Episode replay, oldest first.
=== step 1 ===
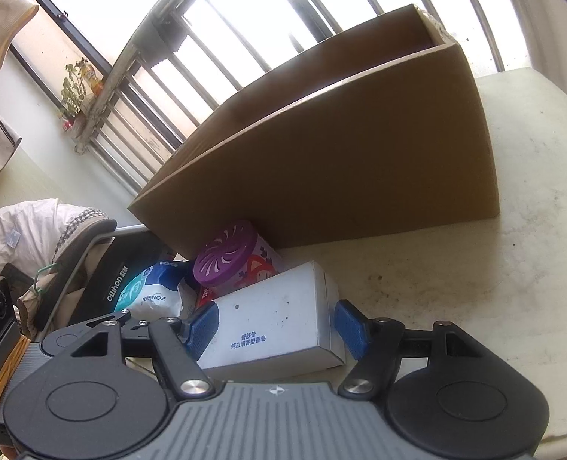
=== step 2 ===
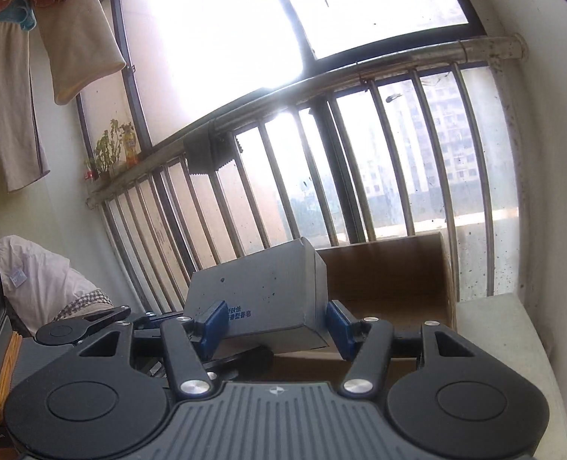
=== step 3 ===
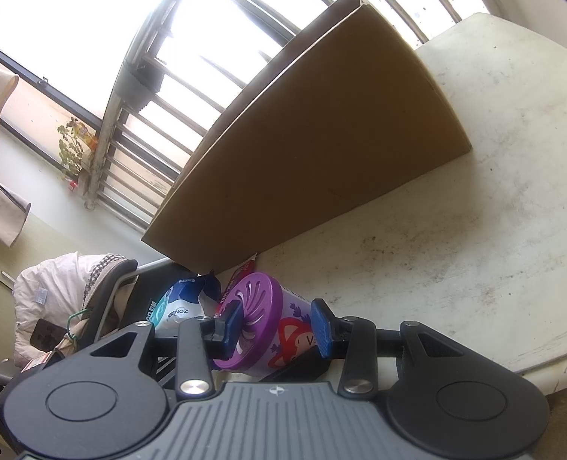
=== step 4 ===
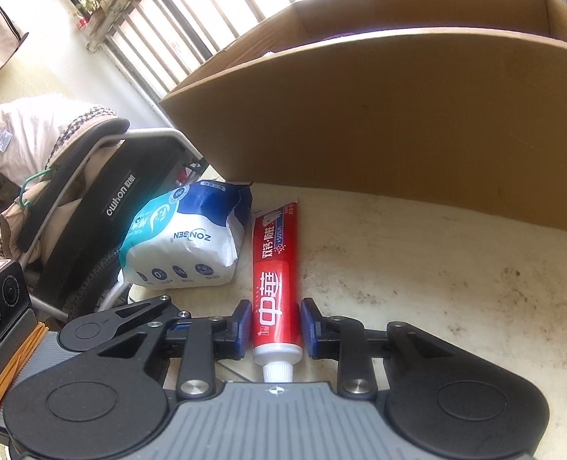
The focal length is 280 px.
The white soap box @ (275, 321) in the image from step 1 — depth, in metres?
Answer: ~0.136 m
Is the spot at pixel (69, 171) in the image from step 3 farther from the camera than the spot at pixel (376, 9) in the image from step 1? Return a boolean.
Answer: True
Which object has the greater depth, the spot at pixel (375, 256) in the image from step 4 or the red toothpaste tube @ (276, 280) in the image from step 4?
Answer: The spot at pixel (375, 256) in the image from step 4
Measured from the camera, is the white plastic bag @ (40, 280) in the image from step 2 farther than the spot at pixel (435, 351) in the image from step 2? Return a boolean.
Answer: True
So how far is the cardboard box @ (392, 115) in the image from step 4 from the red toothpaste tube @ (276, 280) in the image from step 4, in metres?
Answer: ~0.103 m
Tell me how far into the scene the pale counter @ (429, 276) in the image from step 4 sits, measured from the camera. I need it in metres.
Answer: ~0.140 m
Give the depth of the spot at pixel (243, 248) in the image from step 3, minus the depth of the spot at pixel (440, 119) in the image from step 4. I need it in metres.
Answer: 0.186 m
